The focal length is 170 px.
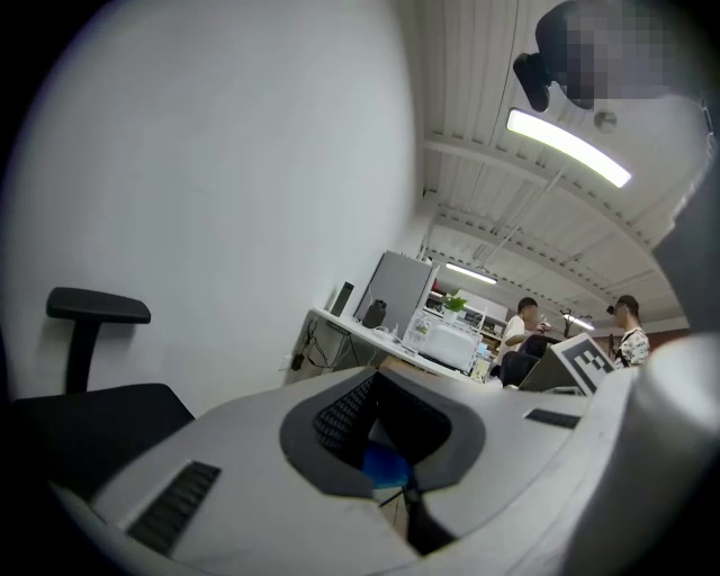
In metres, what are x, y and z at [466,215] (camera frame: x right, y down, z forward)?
(1.521, -1.073, 2.436)

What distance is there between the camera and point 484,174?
1630 millimetres

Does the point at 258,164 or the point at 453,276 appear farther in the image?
the point at 453,276

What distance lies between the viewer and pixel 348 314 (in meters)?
1.433

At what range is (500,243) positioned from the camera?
2401mm

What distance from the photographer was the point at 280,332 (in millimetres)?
749

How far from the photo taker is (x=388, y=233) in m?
1.575

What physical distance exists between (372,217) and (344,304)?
2.102ft

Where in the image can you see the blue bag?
[387, 464]

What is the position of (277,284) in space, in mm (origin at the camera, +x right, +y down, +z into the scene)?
(-387, 10, 640)

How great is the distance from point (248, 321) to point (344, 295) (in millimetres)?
568

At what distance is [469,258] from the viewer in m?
3.518

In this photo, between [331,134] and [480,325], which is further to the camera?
[480,325]

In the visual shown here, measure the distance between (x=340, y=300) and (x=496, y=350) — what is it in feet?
12.916

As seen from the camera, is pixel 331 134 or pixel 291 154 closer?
pixel 291 154

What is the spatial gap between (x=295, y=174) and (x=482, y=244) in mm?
3342

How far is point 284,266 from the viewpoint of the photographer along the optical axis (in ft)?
2.105

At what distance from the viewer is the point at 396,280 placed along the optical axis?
154.1 centimetres
